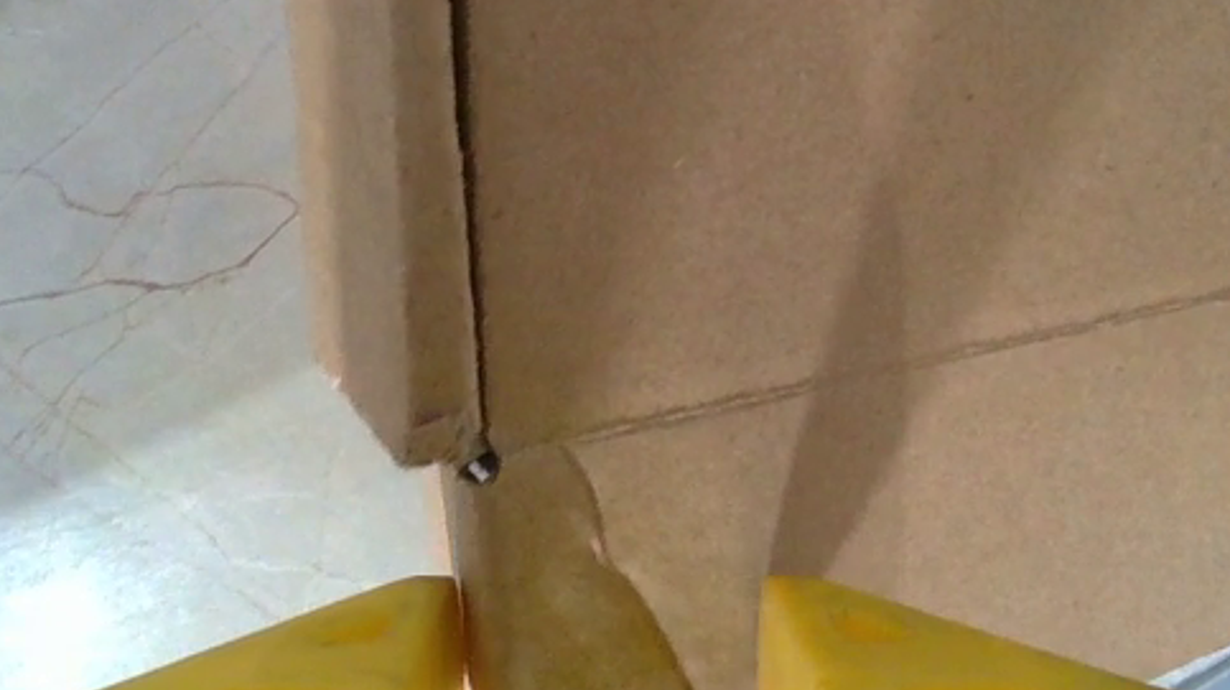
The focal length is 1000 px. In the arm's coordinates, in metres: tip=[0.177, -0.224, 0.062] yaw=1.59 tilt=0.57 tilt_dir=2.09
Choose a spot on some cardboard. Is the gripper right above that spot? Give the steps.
Cardboard: pixel (930, 141)
Where the gripper would land: (610, 631)
Gap right in the picture ≈ 0.027 m
Gap up in the picture ≈ 0.045 m
Picture right, in the arm's axes = (cos(yaw), sin(yaw)) = (cos(1.59), sin(1.59)) = (-0.019, 1.000)
Picture up, in the arm's axes = (-sin(yaw), cos(yaw)) = (-1.000, -0.019)
Move = gap right * picture right + gap up * picture up = 0.027 * (-0.019, 1.000) + 0.045 * (-1.000, -0.019) = (-0.046, 0.026) m
Goal = tip + move = (0.177, -0.224) + (-0.046, 0.026) = (0.131, -0.198) m
Distance to move = sqrt((-0.046)^2 + 0.026^2) = 0.053 m
Lined up (within 0.02 m)? 0.053 >= 0.02, so no
